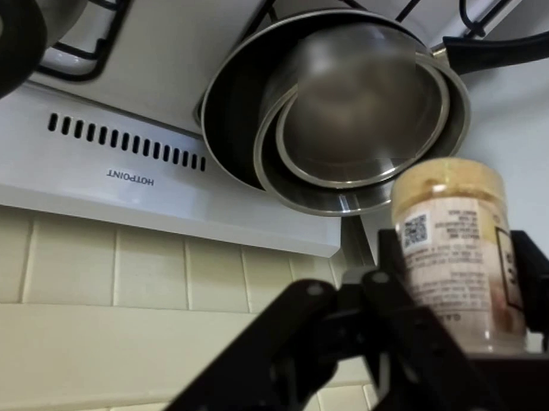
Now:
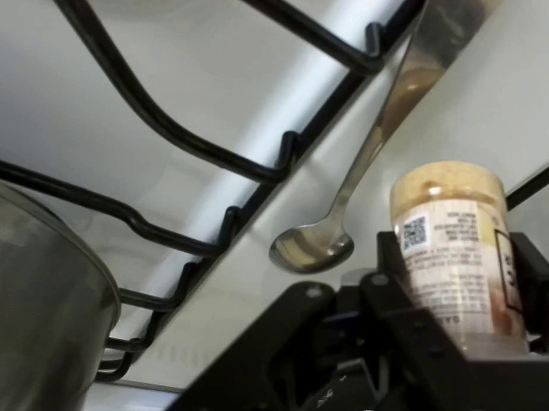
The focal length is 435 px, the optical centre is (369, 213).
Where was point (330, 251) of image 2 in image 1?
out of view
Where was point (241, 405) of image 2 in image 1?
on the gripper
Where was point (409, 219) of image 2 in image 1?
moved
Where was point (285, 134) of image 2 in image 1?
out of view
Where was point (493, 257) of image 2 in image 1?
moved
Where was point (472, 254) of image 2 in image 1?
moved
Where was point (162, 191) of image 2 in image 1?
out of view
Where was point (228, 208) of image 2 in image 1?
out of view
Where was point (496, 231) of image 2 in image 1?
moved
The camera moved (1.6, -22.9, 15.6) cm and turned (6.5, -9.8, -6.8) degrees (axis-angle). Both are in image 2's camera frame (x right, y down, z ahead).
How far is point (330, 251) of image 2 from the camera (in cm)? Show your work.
In image 1: out of view, so can't triangulate
Depth by eye ~ 22.9 cm
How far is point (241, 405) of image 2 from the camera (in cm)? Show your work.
In image 1: it moves with the camera, so can't triangulate
Depth by eye ~ 8.1 cm
